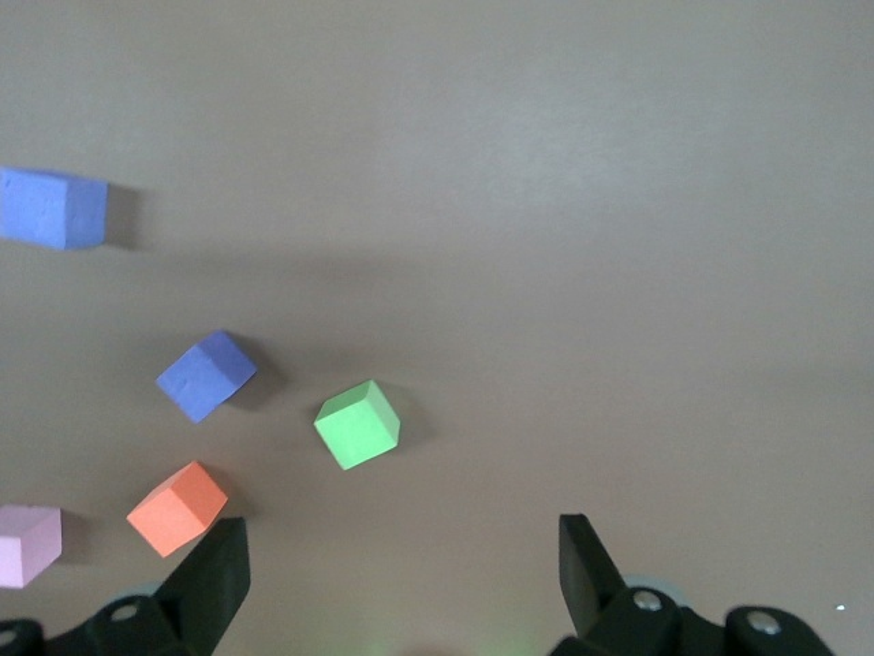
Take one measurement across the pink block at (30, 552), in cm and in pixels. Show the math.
Actual size ≈ 7.9 cm
Endpoints: (30, 507), (30, 581)
Apparent size = 581 − 507 = 74 px
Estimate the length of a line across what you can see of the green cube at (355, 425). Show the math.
Actual size ≈ 7.6 cm
Endpoints: (325, 441), (391, 408)
Apparent size = √((391 − 325)² + (441 − 408)²) = 74 px
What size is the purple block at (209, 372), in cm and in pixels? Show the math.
Actual size ≈ 7.9 cm
Endpoints: (176, 403), (238, 347)
Apparent size = √((238 − 176)² + (403 − 347)²) = 84 px
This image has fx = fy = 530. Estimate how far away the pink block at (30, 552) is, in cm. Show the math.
Distance = focal length × actual size ÷ apparent size = 530 × 7.9 ÷ 74 = 56.6 cm
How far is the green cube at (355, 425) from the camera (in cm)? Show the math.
Distance = focal length × actual size ÷ apparent size = 530 × 7.6 ÷ 74 = 54.4 cm
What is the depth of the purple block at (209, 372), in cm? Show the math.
Distance = focal length × actual size ÷ apparent size = 530 × 7.9 ÷ 84 = 49.8 cm
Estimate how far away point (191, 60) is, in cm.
49.2
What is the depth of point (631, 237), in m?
0.531
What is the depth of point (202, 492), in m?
0.568
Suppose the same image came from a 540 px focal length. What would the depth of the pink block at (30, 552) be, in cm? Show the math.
Distance = focal length × actual size ÷ apparent size = 540 × 7.9 ÷ 74 = 57.6 cm
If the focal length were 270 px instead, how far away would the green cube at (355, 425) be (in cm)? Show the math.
Distance = focal length × actual size ÷ apparent size = 270 × 7.6 ÷ 74 = 27.7 cm
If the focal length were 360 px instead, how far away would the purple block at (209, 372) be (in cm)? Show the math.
Distance = focal length × actual size ÷ apparent size = 360 × 7.9 ÷ 84 = 33.9 cm
